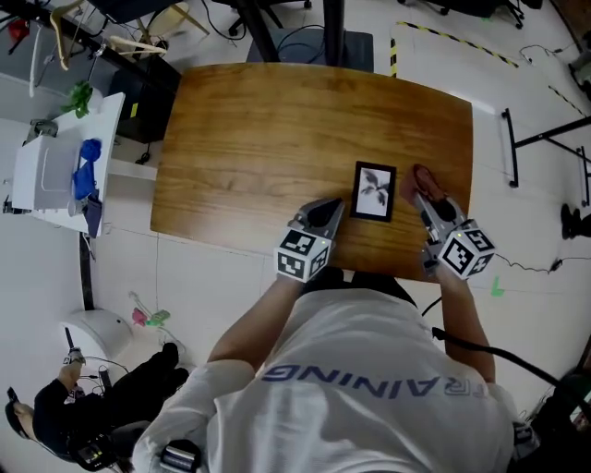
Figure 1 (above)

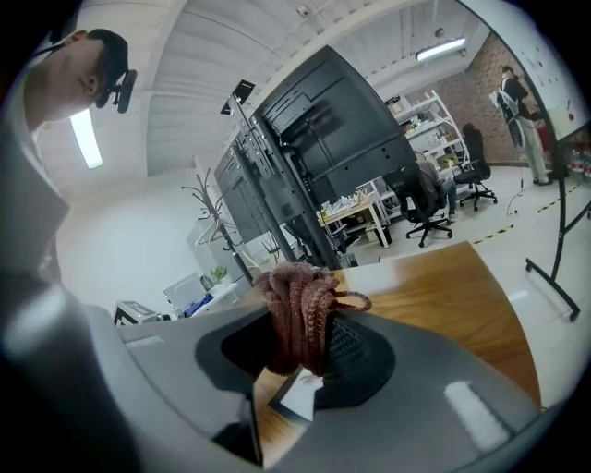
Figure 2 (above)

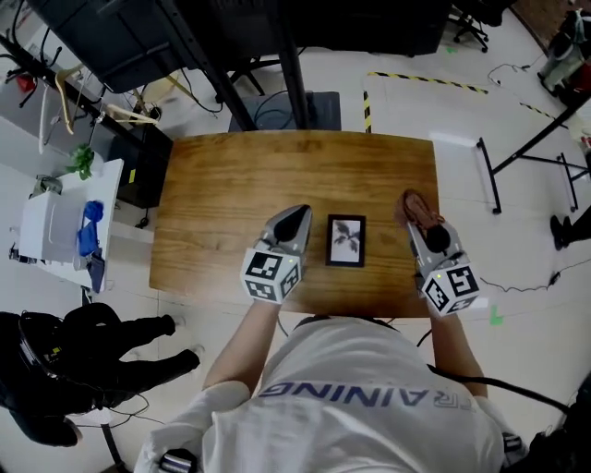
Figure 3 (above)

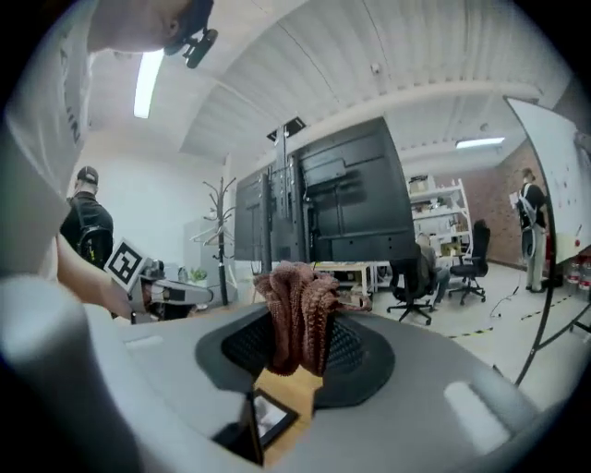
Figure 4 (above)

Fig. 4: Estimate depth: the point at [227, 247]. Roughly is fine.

Roughly 1154 millimetres.

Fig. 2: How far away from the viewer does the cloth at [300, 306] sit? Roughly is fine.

Roughly 84 millimetres.

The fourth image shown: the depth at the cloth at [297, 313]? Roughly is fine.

That's 85 millimetres.

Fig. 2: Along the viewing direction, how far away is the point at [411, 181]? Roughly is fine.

Depth: 1230 millimetres.

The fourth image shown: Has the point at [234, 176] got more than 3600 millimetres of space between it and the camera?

No.

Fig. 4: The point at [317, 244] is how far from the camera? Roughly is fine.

About 650 millimetres.

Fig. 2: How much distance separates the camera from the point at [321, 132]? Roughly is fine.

That's 502 millimetres.

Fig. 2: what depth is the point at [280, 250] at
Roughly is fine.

I'd estimate 690 millimetres.

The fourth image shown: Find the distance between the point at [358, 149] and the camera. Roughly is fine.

566 millimetres, roughly.

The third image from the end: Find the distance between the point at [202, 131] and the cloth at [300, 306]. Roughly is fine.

About 2710 millimetres, straight-line.

